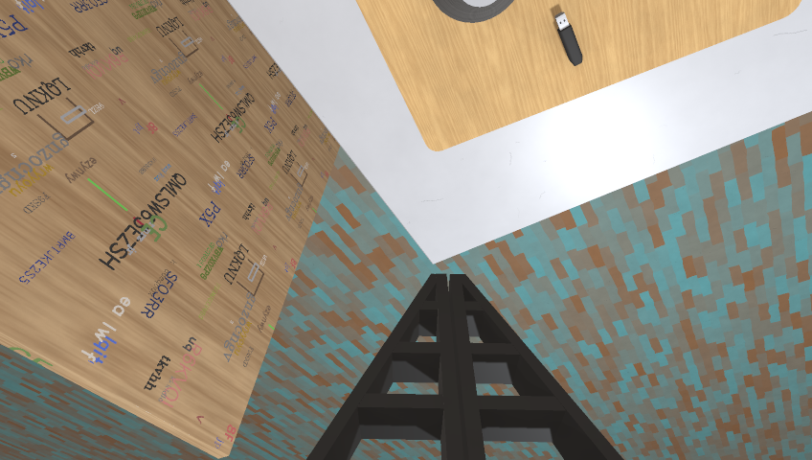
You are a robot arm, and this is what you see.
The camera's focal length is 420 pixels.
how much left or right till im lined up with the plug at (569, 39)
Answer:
Right: 12.8 centimetres
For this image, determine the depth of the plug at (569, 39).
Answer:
About 37.7 centimetres
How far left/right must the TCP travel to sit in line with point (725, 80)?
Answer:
Right: 28.7 centimetres
